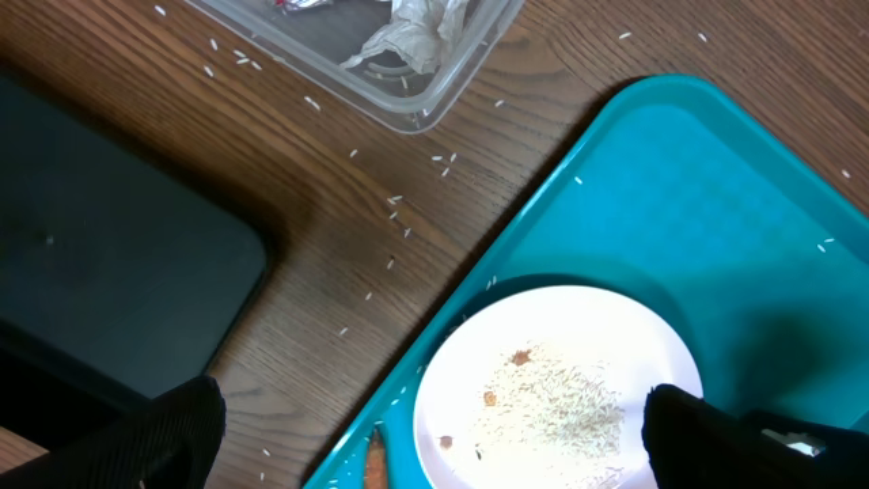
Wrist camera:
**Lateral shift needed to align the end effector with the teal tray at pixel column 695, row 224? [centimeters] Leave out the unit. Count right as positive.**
16.5

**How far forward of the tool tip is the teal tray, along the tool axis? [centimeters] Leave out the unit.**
18.5

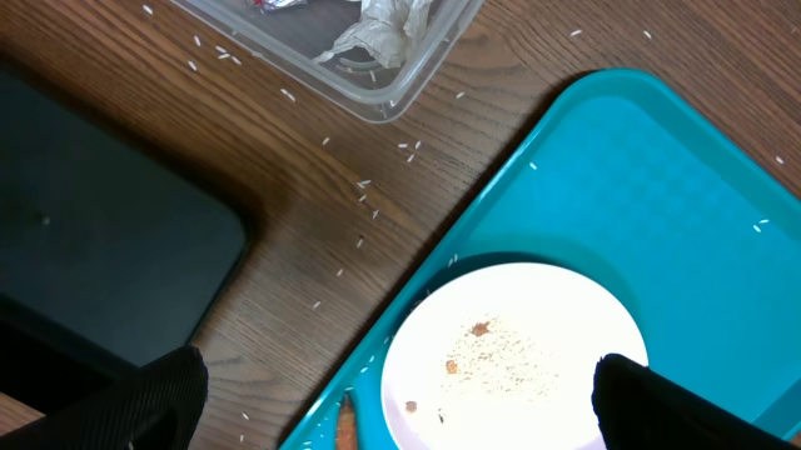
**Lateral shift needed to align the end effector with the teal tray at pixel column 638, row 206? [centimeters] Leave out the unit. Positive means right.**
16.4

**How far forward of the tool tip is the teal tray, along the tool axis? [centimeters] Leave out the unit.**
18.5

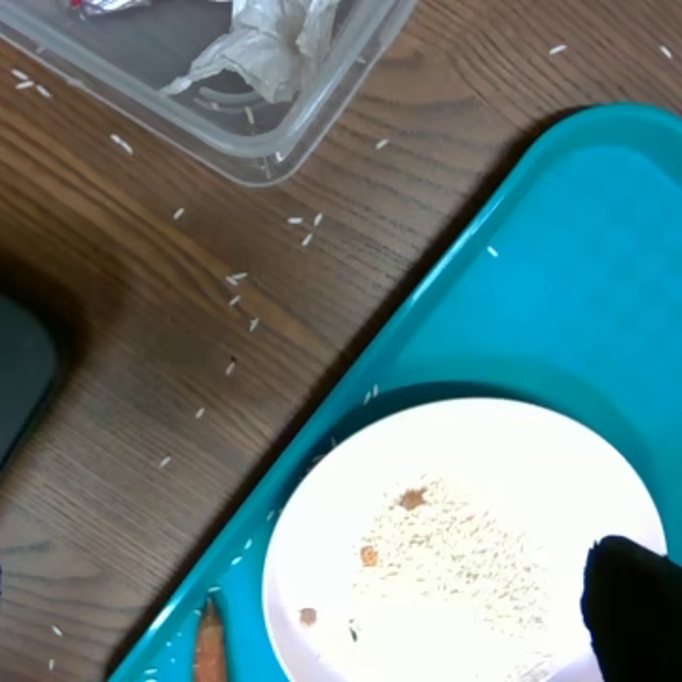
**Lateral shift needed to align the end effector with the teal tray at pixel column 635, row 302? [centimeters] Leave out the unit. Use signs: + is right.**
15.5

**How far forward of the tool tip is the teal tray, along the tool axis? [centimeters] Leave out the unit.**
18.7

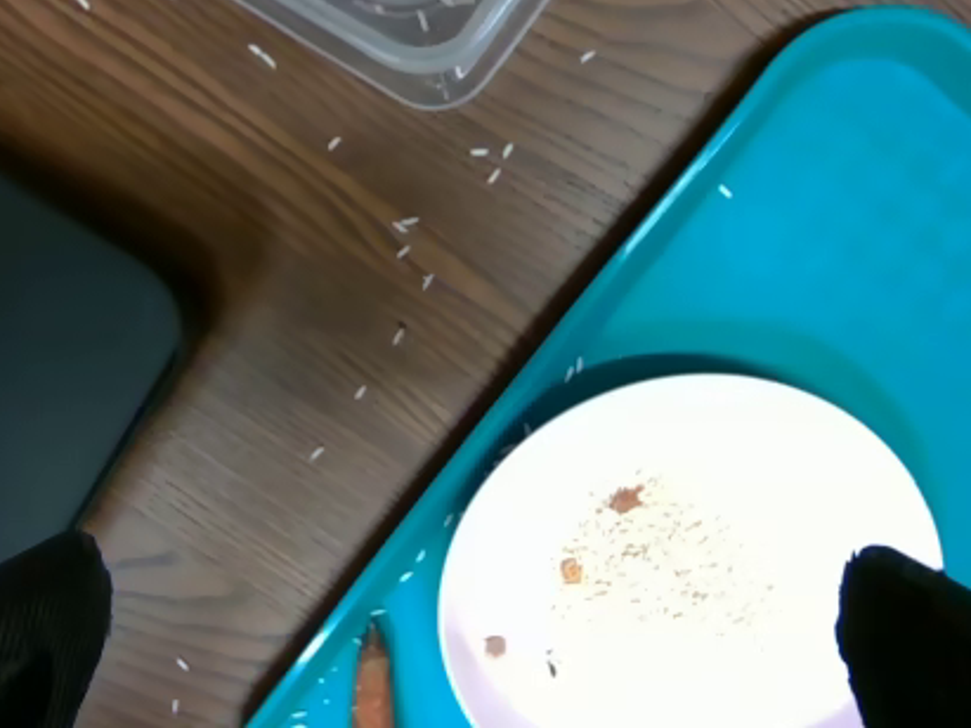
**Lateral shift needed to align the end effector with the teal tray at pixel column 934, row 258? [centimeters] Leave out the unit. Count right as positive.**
16.7

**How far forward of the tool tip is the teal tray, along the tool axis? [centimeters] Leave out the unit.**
18.6

